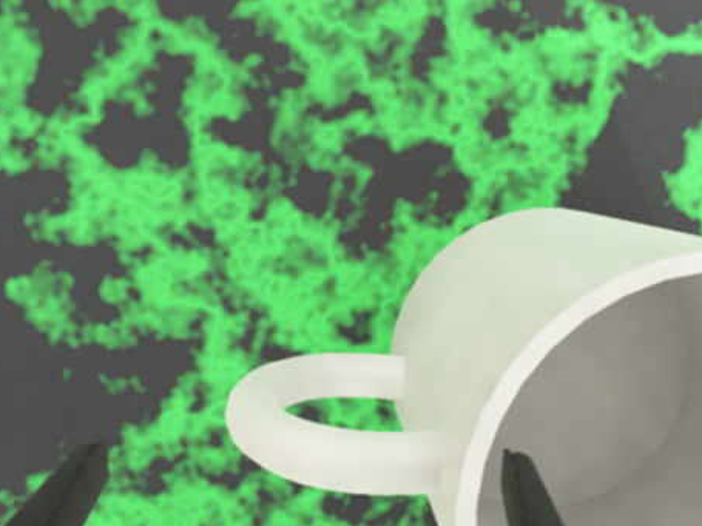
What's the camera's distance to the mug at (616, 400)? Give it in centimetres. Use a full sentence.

Seen from the camera, the mug at (616, 400) lies at a depth of 22.5 centimetres.

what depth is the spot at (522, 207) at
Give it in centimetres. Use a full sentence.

Seen from the camera, the spot at (522, 207) lies at a depth of 22.1 centimetres.

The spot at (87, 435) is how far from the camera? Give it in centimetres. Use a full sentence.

Along the camera's viewing axis, the spot at (87, 435) is 22.2 centimetres out.

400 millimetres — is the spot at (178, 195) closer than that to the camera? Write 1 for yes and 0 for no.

1

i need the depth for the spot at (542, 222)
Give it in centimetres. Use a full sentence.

From where the picture was taken, the spot at (542, 222) is about 19.1 centimetres away.

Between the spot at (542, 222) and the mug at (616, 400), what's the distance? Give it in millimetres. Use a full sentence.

The actual distance between the spot at (542, 222) and the mug at (616, 400) is close to 62 millimetres.

